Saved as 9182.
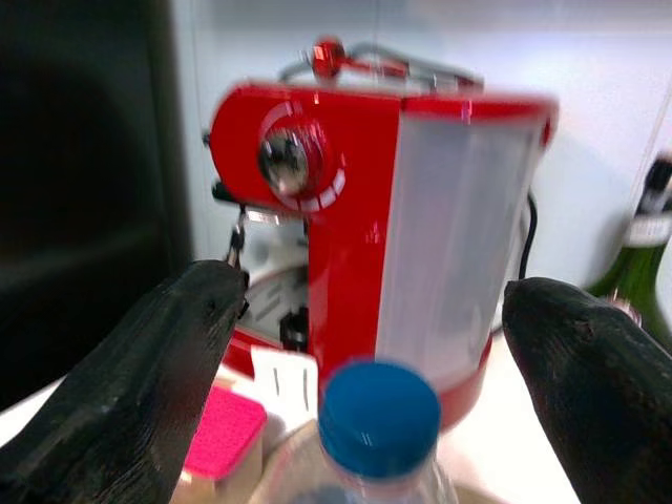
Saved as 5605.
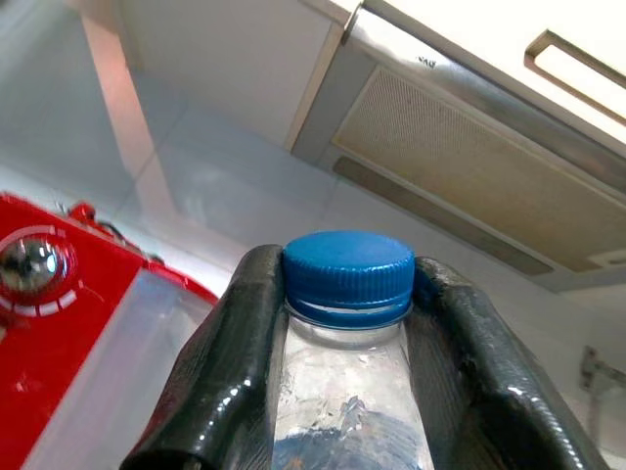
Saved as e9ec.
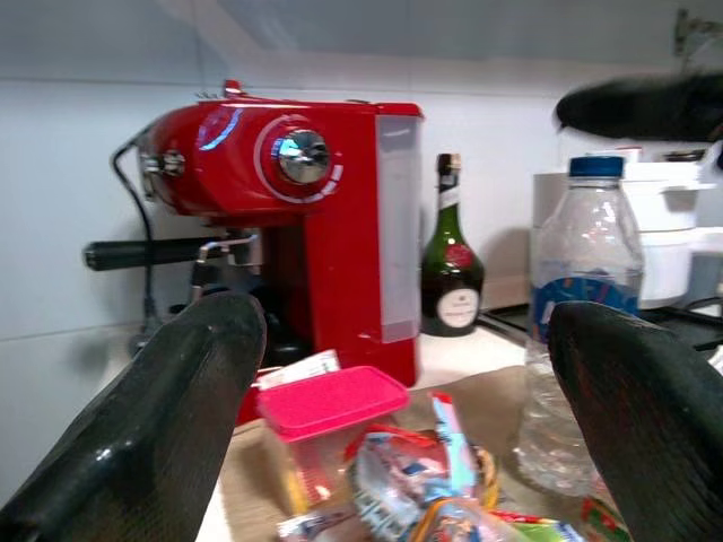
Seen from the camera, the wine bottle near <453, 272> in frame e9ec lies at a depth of 57.8 centimetres.
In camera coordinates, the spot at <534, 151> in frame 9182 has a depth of 29.6 centimetres.
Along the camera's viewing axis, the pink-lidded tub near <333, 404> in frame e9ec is 28.4 centimetres out.
